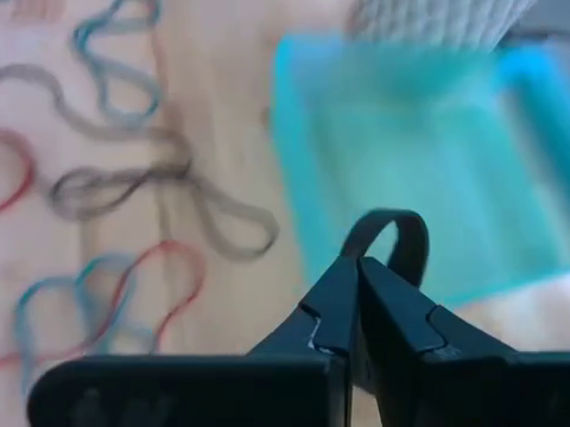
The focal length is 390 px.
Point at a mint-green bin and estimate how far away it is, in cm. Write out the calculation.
Location: (444, 134)
Opposite edges: (453, 305), (470, 52)
Size in the image = sqrt((470 - 453)^2 + (305 - 52)^2) = 254 px
Physical size: about 20.4 cm
Distance = focal length * physical size / size in the image = 390 * 20.4 / 254 = 31.3 cm
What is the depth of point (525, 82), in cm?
35.3
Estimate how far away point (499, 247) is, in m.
0.318
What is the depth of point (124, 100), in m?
0.263
